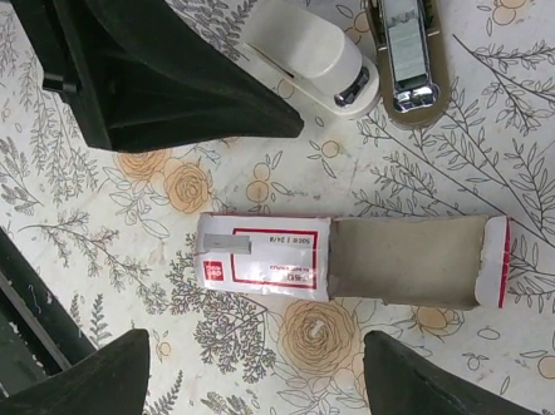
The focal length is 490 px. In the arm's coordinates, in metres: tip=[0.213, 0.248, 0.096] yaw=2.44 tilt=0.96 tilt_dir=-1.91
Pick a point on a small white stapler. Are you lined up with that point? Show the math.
Small white stapler: pixel (310, 52)
Where the gripper would land if lowered straight down: (345, 319)
Offset right in the image ~ 0.000 m
Offset up in the image ~ 0.107 m
Image right, in the arm's axes = (cos(yaw), sin(yaw)) = (cos(2.44), sin(2.44)) = (-0.764, 0.645)
Image up, in the arm's axes = (-sin(yaw), cos(yaw)) = (-0.645, -0.764)
Move = offset right * image right + offset up * image up = 0.000 * (-0.764, 0.645) + 0.107 * (-0.645, -0.764) = (-0.069, -0.082) m
Goal = tip + move = (0.213, 0.248) + (-0.069, -0.082) = (0.144, 0.166) m
Distance to move = sqrt((-0.069)**2 + (-0.082)**2) = 0.107 m
Lined up (within 0.02 m)? 0.107 >= 0.02, so no
